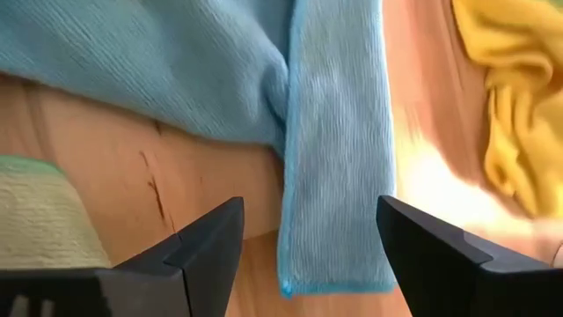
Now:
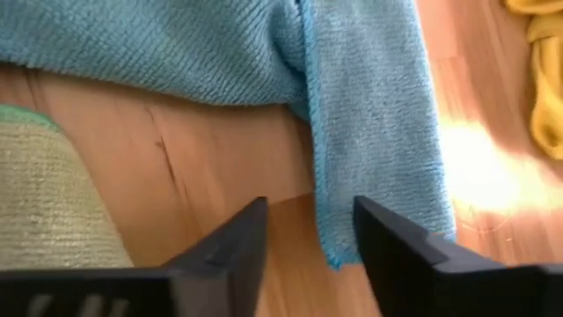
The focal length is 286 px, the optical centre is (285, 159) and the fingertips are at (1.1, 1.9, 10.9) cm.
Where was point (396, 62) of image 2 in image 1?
[364, 124]
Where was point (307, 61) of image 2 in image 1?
[289, 114]
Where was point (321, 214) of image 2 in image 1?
[282, 248]
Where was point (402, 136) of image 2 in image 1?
[361, 188]
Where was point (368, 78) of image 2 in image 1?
[338, 135]
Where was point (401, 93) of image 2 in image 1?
[365, 152]
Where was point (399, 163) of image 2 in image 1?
[355, 212]
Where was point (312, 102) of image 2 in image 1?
[288, 150]
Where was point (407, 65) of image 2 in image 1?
[373, 128]
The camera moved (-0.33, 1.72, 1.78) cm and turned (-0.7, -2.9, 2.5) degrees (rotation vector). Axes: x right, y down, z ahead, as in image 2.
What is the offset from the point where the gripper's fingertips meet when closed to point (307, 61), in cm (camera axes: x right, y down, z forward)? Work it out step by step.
Same point in image 1: (289, 114)
Lens distortion: small
Without the rotation = (289, 114) rotated by (0.7, 2.9, -2.5) degrees = (301, 110)
Shift in y = 110 - 61 = 49 px
Pixels from centre = 110 - 159 = -49 px
Depth = (focal length * move down - pixels from centre * move ahead) / shift = (286 * 1.72 - (-49) * 1.78) / 49 = (491.92 - (-87.22)) / 49 = 579.14 / 49 = 11.8 cm
Right of the camera = (x - centre x) * depth / focal length = (307 - 285) * 11.8 / 286 = 0.9 cm
Down from the camera = (y - centre y) * depth / focal length = (61 - 159) * 11.8 / 286 = -4.0 cm
From the fingertips = (right, down, depth) - fingertips = (0.9, -4.0, 11.8) - (1.1, 1.9, 10.9) = (-0.2, -5.9, 0.9) cm
If I closed now, would that point be between the fingertips? no
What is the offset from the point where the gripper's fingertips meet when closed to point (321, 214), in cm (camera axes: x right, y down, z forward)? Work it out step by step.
Same point in image 1: (282, 248)
Lens distortion: small
Without the rotation = (282, 248) rotated by (0.7, 2.9, -2.5) degrees = (300, 244)
Shift in y = 244 - 214 = 30 px
Pixels from centre = 244 - 159 = 85 px
Depth = (focal length * move down - pixels from centre * move ahead) / shift = (286 * 1.72 - 85 * 1.78) / 30 = (491.92 - 151.3) / 30 = 340.62 / 30 = 11.4 cm
Right of the camera = (x - centre x) * depth / focal length = (321 - 285) * 11.4 / 286 = 1.4 cm
Down from the camera = (y - centre y) * depth / focal length = (214 - 159) * 11.4 / 286 = 2.2 cm
From the fingertips = (right, down, depth) - fingertips = (1.4, 2.2, 11.4) - (1.1, 1.9, 10.9) = (0.3, 0.3, 0.5) cm
If I closed now, would that point be between the fingertips? yes
